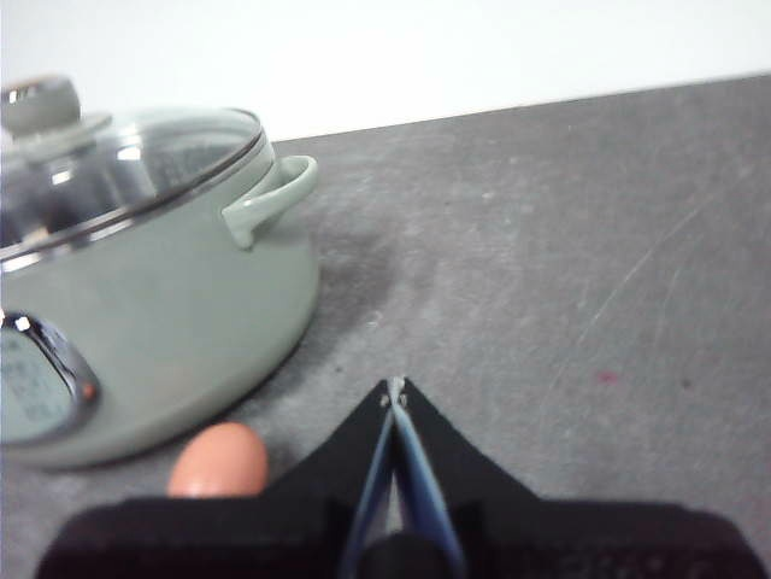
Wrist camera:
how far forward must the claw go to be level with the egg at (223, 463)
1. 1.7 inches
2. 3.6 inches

2. 3.6 inches

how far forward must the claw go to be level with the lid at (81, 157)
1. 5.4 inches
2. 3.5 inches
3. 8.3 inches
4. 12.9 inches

3. 8.3 inches

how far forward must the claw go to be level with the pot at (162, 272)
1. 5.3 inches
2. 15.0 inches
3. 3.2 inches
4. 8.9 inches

1. 5.3 inches

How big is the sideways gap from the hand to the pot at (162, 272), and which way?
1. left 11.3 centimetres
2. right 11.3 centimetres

1. left 11.3 centimetres

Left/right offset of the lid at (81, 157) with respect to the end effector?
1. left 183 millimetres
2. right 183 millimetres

1. left 183 millimetres

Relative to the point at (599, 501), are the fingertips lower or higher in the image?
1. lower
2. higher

2. higher

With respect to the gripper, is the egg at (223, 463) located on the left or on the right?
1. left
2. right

1. left

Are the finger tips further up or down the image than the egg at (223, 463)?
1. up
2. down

1. up

